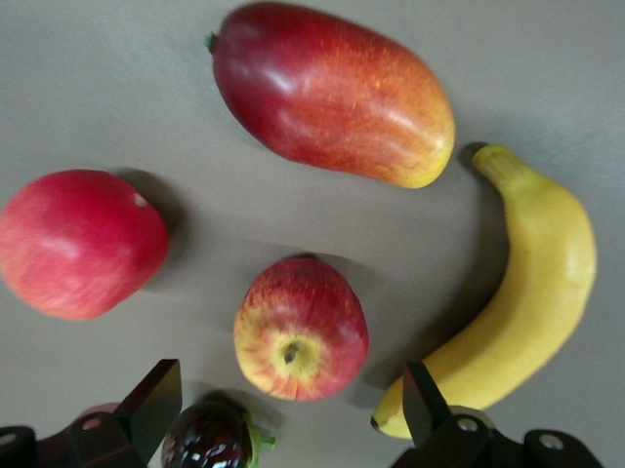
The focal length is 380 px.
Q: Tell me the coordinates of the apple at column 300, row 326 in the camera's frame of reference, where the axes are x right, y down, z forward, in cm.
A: (-0.7, 4.2, 18.2)
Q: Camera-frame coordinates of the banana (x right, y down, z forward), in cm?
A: (11.8, 4.0, 20.2)
